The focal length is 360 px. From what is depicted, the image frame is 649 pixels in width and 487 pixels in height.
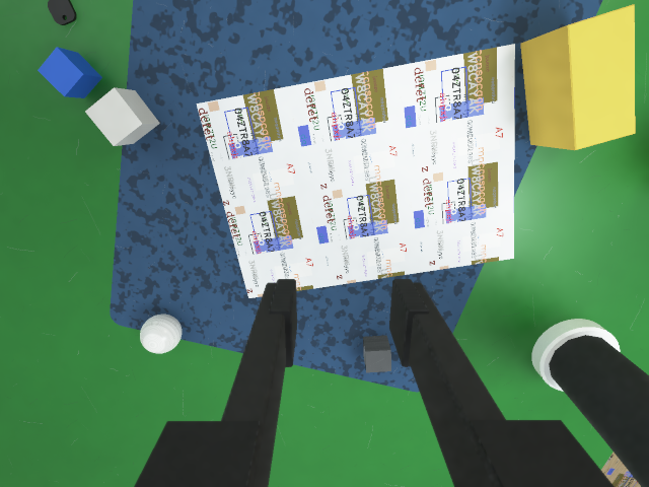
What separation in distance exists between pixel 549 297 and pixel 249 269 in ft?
1.113

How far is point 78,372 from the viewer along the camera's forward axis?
443 mm

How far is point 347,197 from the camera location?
0.367m

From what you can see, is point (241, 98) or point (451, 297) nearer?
point (241, 98)

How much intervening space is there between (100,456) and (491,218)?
58.9cm

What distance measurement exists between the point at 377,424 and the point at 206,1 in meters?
0.506

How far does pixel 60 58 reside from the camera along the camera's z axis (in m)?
0.301

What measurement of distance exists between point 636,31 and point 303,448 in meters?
0.581

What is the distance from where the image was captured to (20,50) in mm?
324

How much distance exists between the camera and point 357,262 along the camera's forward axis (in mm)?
390

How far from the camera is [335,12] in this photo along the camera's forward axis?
312 millimetres

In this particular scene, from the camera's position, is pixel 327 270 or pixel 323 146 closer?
pixel 323 146

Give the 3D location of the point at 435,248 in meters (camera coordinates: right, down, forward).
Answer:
(0.120, 0.005, 0.384)

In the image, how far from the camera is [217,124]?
34.4 centimetres

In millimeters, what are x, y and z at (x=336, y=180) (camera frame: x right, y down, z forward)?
(12, -64, 361)

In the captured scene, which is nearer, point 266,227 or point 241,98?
point 241,98

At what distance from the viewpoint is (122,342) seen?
42.8 centimetres
